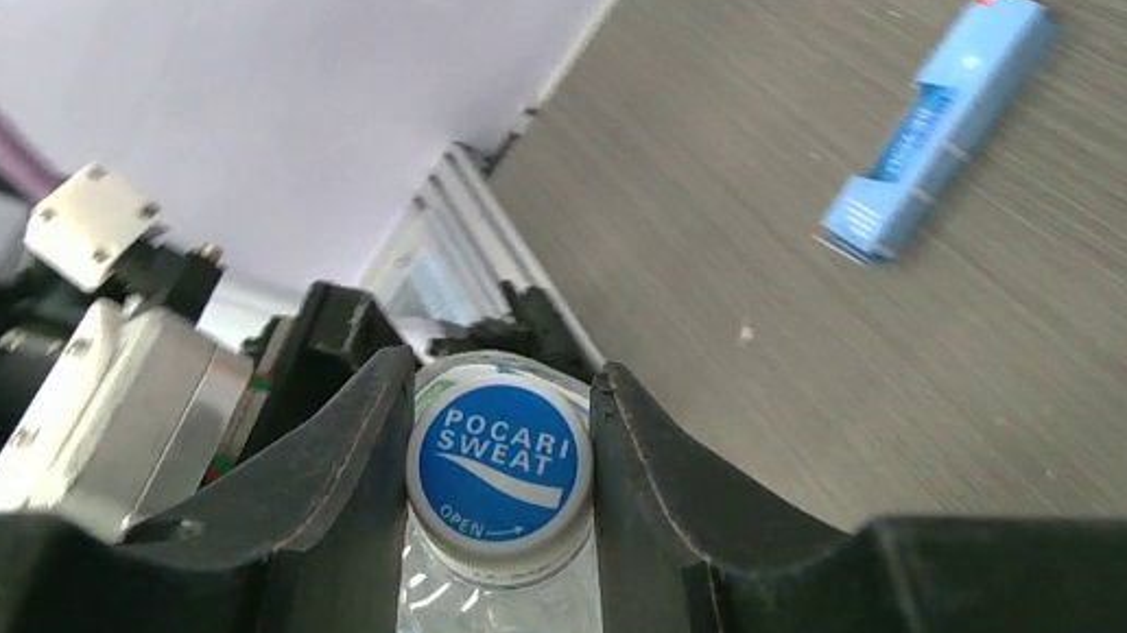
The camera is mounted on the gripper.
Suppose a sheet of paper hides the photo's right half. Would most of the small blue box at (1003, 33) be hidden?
yes
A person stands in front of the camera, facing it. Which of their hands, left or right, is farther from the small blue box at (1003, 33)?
right
